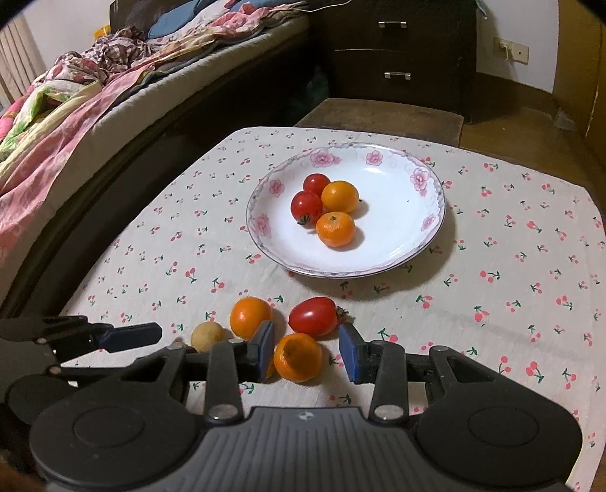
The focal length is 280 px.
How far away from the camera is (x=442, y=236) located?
0.243 meters

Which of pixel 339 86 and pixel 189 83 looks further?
pixel 339 86

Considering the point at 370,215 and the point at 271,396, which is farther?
the point at 370,215

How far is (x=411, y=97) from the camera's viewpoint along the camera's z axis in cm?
84.6

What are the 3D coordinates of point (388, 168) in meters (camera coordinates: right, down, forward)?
(0.092, -0.106, 0.291)

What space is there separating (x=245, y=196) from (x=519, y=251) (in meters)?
0.312

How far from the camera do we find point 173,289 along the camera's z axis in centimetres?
27.1

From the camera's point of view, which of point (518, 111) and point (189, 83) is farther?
point (518, 111)

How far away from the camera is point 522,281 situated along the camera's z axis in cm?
19.5

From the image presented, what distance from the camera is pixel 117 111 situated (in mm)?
325

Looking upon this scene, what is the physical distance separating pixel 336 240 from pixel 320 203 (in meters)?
0.046

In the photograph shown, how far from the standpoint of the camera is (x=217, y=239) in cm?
30.0

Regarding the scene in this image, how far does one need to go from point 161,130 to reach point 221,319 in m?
0.384

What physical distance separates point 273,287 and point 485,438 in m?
0.219

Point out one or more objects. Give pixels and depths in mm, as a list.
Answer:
- stem-dimple orange [298,357]: 181 mm

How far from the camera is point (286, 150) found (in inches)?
15.36

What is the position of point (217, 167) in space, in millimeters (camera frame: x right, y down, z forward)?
(-133, -146, 400)

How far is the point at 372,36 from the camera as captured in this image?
2.317 ft
